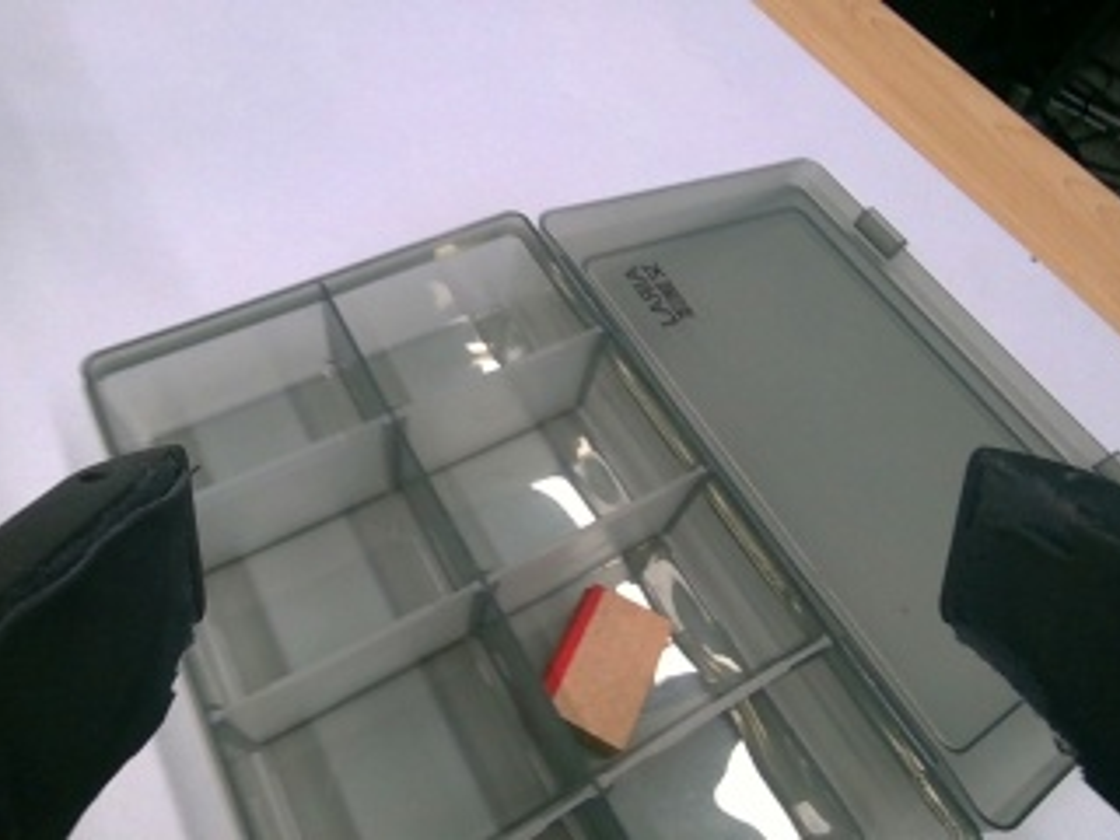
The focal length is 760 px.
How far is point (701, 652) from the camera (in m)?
0.207
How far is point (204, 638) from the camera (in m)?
0.195
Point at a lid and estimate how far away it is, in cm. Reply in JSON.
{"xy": [841, 386], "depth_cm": 24.6}
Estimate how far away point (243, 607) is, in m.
0.203
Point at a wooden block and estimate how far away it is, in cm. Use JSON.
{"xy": [600, 677], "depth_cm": 18.6}
